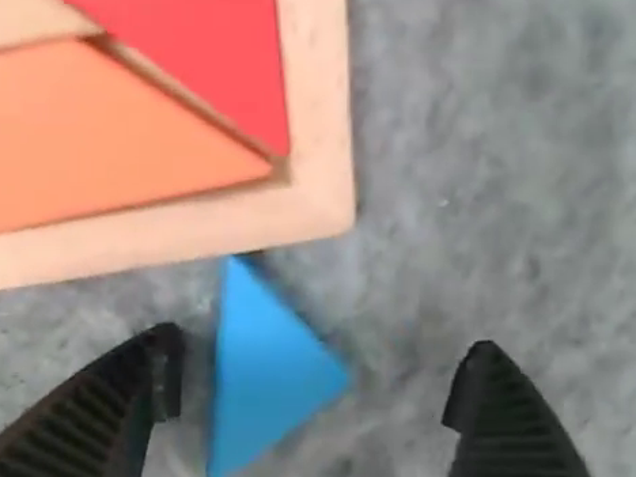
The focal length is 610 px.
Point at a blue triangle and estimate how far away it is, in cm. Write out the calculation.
Pixel: (264, 373)
Edges: (214, 368), (348, 376)
Size in pixels = √((348 − 214)² + (376 − 368)²) = 134 px
True size ≈ 2.4 cm
Distance = focal length × true size / size in pixels = 610 × 2.4 / 134 = 10.9 cm
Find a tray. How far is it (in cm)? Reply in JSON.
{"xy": [314, 80], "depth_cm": 9.0}
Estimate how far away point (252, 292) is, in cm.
10.2
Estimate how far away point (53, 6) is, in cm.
8.3
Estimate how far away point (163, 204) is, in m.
0.096
